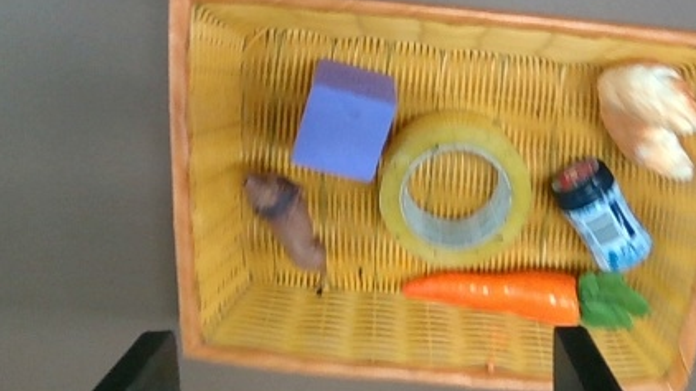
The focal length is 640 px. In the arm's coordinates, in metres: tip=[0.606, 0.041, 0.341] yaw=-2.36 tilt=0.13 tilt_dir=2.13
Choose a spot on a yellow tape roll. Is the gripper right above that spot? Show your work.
Yellow tape roll: at (444, 241)
Where the gripper would land: (402, 79)
Gap right in the image ≈ 0.032 m
Gap up in the image ≈ -0.122 m
Image right, in the arm's axes = (cos(yaw), sin(yaw)) = (cos(-2.36), sin(-2.36)) = (-0.710, -0.704)
Image up, in the arm's axes = (-sin(yaw), cos(yaw)) = (0.704, -0.710)
Move = gap right * image right + gap up * image up = 0.032 * (-0.710, -0.704) + (-0.122) * (0.704, -0.710) = (-0.109, 0.064) m
New position = tip + move = (0.606, 0.041) + (-0.109, 0.064) = (0.497, 0.105) m
Length of the move = sqrt((-0.109)^2 + 0.064^2) = 0.126 m
Lined up (within 0.02 m)? 0.126 >= 0.02, so no
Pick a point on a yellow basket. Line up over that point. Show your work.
Yellow basket: at (246, 45)
Where the gripper would land: (402, 79)
Gap right in the image ≈ -0.116 m
Gap up in the image ≈ 0.028 m
Image right, in the arm's axes = (cos(yaw), sin(yaw)) = (cos(-2.36), sin(-2.36)) = (-0.710, -0.704)
Image up, in the arm's axes = (-sin(yaw), cos(yaw)) = (0.704, -0.710)
Move = gap right * image right + gap up * image up = -0.116 * (-0.710, -0.704) + 0.028 * (0.704, -0.710) = (0.102, 0.062) m
New position = tip + move = (0.606, 0.041) + (0.102, 0.062) = (0.708, 0.103) m
Length of the move = sqrt(0.102^2 + 0.062^2) = 0.119 m
Already lined up (within 0.02 m)? 0.119 >= 0.02, so no
